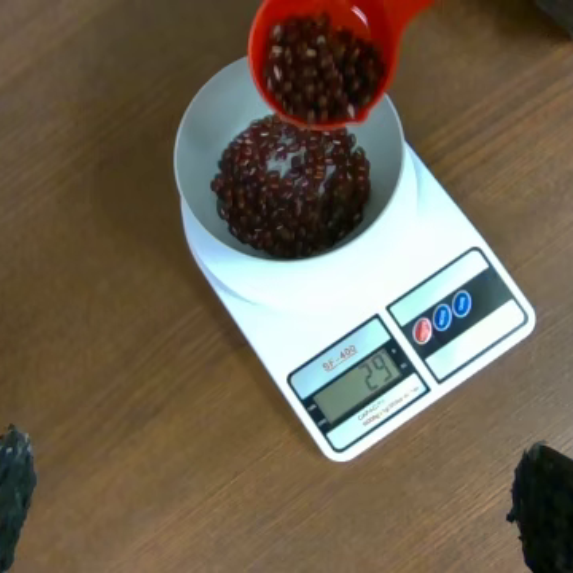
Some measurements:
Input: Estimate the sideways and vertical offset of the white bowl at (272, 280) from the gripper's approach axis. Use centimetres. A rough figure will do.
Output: left by 1 cm, down by 6 cm
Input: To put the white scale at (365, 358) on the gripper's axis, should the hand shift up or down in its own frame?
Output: down
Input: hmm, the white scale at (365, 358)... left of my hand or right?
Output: right
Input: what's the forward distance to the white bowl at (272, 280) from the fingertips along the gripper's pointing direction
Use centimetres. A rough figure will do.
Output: around 20 cm
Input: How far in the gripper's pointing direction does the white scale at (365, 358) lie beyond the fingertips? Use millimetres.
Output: around 189 mm
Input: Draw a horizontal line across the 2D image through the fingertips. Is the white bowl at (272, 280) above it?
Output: yes
